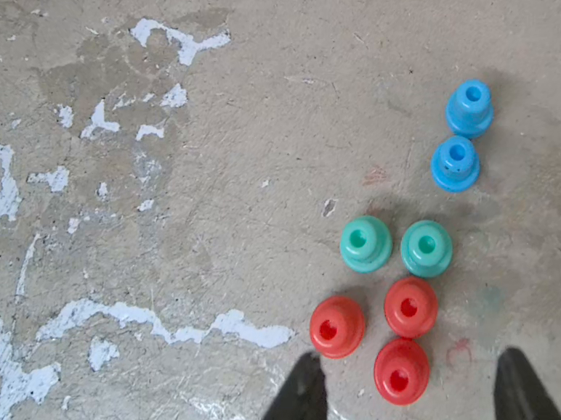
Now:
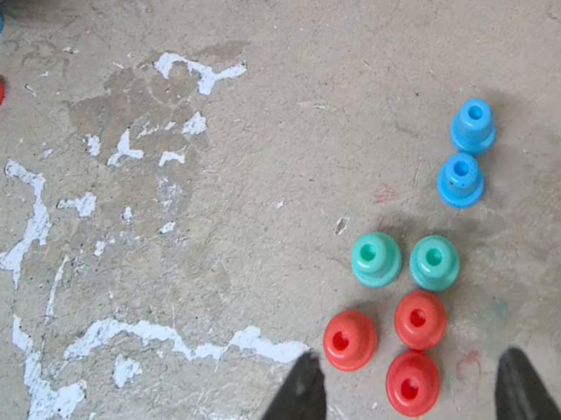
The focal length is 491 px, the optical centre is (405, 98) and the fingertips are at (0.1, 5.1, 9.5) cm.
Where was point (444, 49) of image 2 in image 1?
[440, 24]
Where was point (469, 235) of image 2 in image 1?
[463, 220]
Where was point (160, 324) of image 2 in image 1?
[138, 306]
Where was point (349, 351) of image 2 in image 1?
[337, 339]
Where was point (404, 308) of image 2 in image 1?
[395, 296]
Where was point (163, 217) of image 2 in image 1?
[141, 195]
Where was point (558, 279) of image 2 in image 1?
[552, 267]
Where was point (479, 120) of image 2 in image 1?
[476, 102]
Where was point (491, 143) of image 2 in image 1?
[488, 125]
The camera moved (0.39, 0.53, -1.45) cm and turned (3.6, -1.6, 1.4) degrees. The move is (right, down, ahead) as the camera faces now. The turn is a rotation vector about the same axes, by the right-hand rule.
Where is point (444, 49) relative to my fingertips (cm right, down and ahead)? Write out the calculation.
In image 1: (440, 24)
Lens distortion: small
Corrected for the turn = (440, 24) rotated by (-3.6, 1.6, -1.4) degrees = (452, 54)
Parallax in x = 452 - 444 = 8 px, too small to triangulate
Depth by eye: about 31.5 cm
Right of the camera: about 2.5 cm
Down from the camera: about -2.9 cm
Offset = (right, down, depth) - fingertips = (2.5, -2.9, 31.5) - (0.1, 5.1, 9.5) = (2.4, -8.0, 22.0) cm
Would closing now pinch that exact spot? no
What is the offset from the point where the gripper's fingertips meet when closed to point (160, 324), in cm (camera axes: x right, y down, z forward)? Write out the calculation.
In image 1: (138, 306)
Lens distortion: small
Corrected for the turn = (138, 306) rotated by (-3.6, 1.6, -1.4) degrees = (154, 347)
Parallax in y = 347 - 324 = 23 px
Pixels from centre = 347 - 98 = 249 px
Depth = (focal length * move down - pixels from centre * move ahead) / parallax = (491 * 0.53 - 249 * (-1.45)) / 23 = (260.23 - (-361.05)) / 23 = 621.28 / 23 = 27.0 cm
Right of the camera: about -13.5 cm
Down from the camera: about 11.6 cm
Offset = (right, down, depth) - fingertips = (-13.5, 11.6, 27.0) - (0.1, 5.1, 9.5) = (-13.6, 6.5, 17.5) cm
Would closing now pinch that exact spot? no
